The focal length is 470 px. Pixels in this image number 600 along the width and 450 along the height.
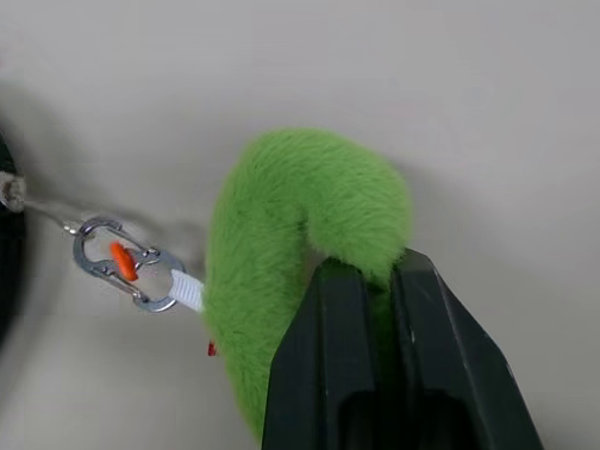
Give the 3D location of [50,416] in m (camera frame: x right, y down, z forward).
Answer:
(-0.063, 0.049, 0.122)

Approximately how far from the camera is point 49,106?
0.526ft

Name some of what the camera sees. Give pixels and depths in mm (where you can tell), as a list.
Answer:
- fuzzy green ring [293,231]
- small silver clip [120,262]: 121 mm

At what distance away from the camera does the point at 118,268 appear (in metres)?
0.12

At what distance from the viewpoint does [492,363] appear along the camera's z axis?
6.3 centimetres

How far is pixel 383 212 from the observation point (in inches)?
3.32

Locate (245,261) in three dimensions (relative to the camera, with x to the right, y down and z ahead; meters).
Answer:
(-0.010, 0.007, 0.093)

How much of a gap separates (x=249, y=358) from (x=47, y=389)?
0.07m

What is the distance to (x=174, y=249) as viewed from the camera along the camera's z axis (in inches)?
5.30

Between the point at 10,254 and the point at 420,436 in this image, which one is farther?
the point at 10,254

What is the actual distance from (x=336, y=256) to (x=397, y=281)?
1.3 cm

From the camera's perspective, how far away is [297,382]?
0.06 metres

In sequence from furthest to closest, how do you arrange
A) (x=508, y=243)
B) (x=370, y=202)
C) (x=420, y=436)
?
(x=508, y=243) → (x=370, y=202) → (x=420, y=436)

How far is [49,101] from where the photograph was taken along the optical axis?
16.1 centimetres

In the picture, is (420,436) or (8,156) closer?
(420,436)

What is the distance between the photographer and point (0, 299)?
0.13m

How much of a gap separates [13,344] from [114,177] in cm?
5.4
